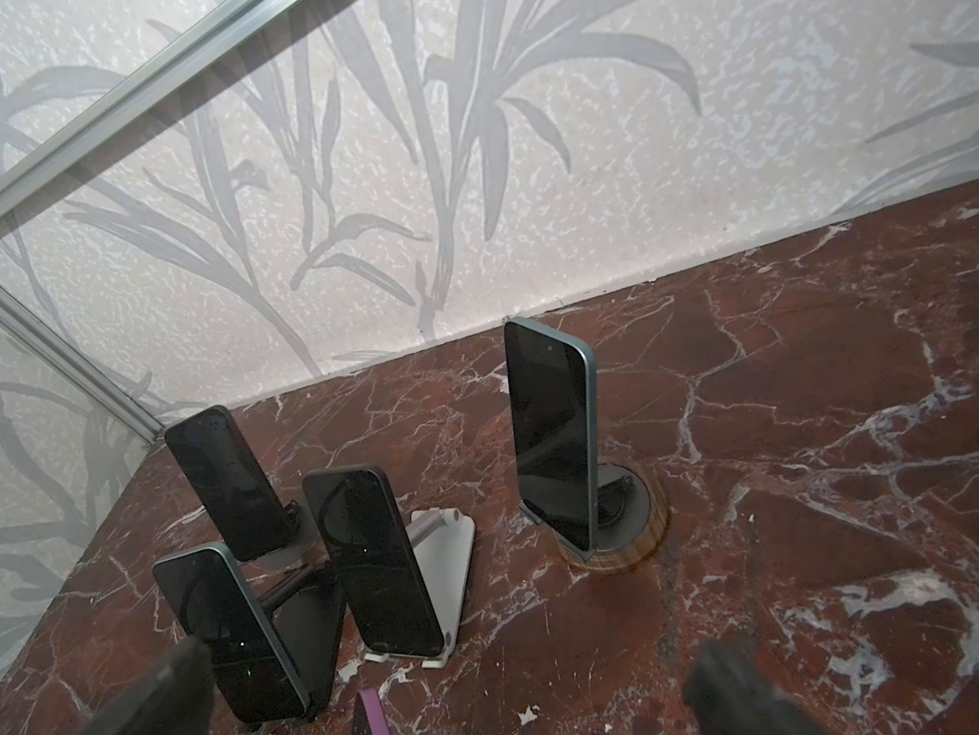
Query: Give the straight-line distance between the round stand at (x=628, y=540) and the tool tip. Answer in inches.
Result: 12.1
Query: Lateral offset, tool tip to the phone at (x=350, y=493)? Answer in inches.
Result: 2.4 to the left
Query: How far should the end effector advance along its axis to be level with the grey stand at (x=440, y=530)? Answer in inches.
Result: 11.0
Query: Is the phone at (x=350, y=493) still farther away than 6 inches along the line the tool tip is pointing? Reply YES or NO.
Result: YES
